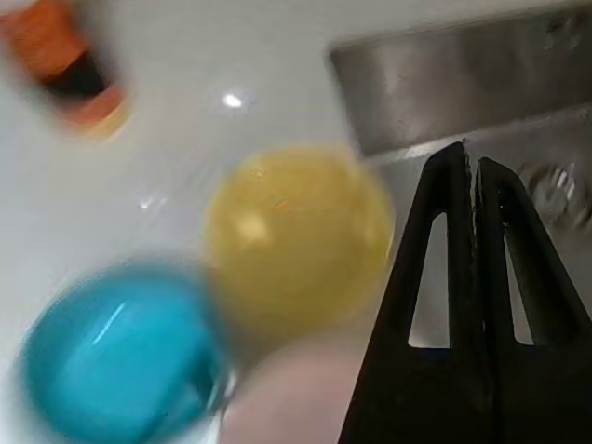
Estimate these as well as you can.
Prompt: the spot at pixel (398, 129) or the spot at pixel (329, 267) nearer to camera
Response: spot at pixel (329, 267)

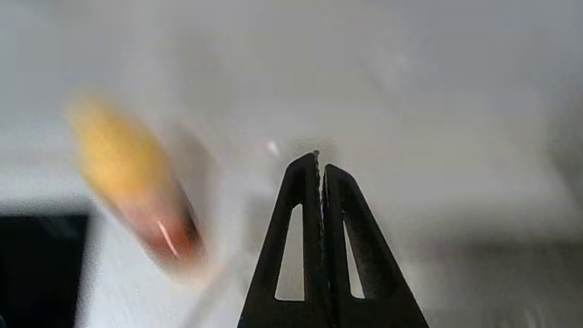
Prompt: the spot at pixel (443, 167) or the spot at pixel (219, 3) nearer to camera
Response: spot at pixel (219, 3)

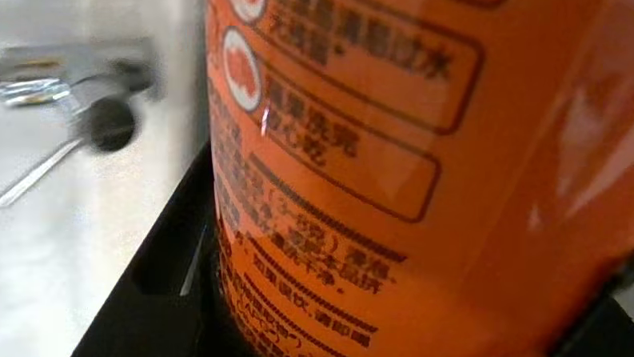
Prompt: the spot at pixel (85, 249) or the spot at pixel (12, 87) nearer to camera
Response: spot at pixel (12, 87)

